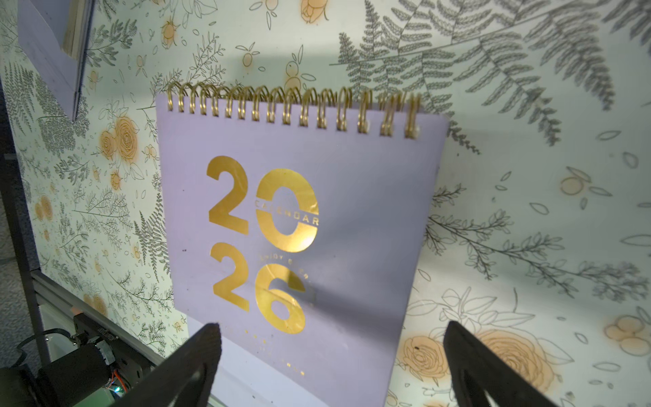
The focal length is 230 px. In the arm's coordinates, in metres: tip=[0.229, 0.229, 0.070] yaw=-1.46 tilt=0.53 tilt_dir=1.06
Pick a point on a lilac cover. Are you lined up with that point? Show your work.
Lilac cover: at (369, 174)
Going straight down, the gripper lands at: (341, 316)
Offset right in the image ~ 0.012 m
Offset up in the image ~ 0.062 m
Image right, in the arm's axes = (cos(yaw), sin(yaw)) = (cos(-1.46), sin(-1.46)) = (0.111, -0.994)
Image up, in the arm's axes = (-sin(yaw), cos(yaw)) = (0.994, 0.111)
Move = offset right * image right + offset up * image up = 0.012 * (0.111, -0.994) + 0.062 * (0.994, 0.111) = (0.063, -0.005) m
Target = tip + move = (0.229, 0.229) + (0.063, -0.005) = (0.292, 0.224) m
Length of the move = sqrt(0.063**2 + (-0.005)**2) = 0.063 m
Lined up (within 0.02 m)? 0.063 >= 0.02, so no
